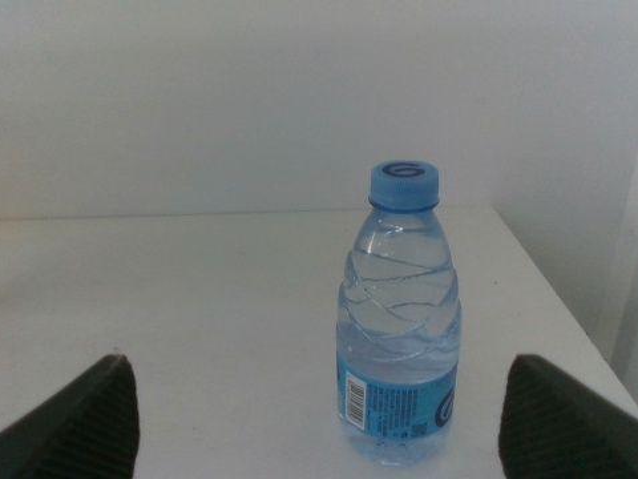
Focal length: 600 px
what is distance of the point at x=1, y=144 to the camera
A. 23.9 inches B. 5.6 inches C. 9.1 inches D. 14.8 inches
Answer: A
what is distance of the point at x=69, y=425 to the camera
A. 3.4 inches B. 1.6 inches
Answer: A
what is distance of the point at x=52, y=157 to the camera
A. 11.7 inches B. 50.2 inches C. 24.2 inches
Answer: C
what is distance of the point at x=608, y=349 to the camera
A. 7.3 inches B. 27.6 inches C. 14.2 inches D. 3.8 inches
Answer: B
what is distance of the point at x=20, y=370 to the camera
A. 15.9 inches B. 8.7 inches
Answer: A
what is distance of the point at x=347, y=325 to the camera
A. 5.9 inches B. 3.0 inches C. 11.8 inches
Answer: C
